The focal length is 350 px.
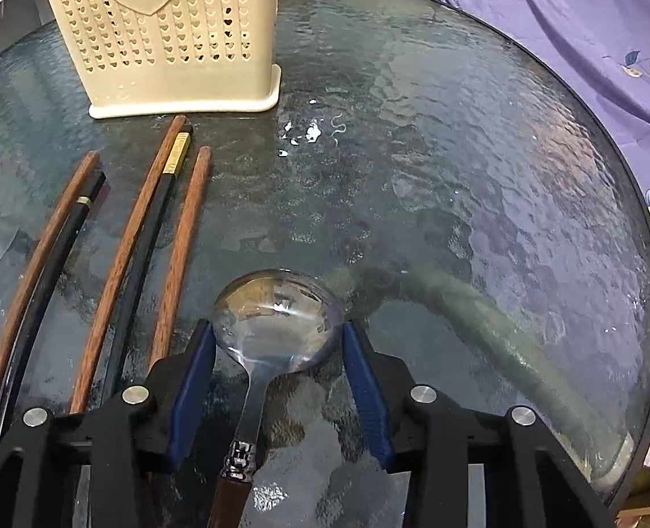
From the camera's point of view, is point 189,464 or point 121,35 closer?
point 189,464

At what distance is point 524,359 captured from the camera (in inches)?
5.41

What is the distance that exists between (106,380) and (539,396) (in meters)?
0.180

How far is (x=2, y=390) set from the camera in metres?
0.096

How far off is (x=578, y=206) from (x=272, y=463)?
0.775 feet

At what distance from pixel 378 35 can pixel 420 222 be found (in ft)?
0.759

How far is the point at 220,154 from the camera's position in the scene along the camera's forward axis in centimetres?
17.9

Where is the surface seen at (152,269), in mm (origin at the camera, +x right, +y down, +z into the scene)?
(-74, 3, 140)

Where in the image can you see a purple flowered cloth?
[621,57]

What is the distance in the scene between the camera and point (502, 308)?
0.150 m

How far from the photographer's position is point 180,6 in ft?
0.439

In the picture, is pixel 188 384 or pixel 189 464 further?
pixel 189 464

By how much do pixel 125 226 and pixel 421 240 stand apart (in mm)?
142

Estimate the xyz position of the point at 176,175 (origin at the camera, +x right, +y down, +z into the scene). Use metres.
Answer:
(-0.075, -0.045, 0.164)

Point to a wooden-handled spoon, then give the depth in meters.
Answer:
(275, 323), 0.117 meters

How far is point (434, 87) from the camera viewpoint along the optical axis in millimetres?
242

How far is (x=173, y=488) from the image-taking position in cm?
9.7

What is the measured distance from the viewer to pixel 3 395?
95mm
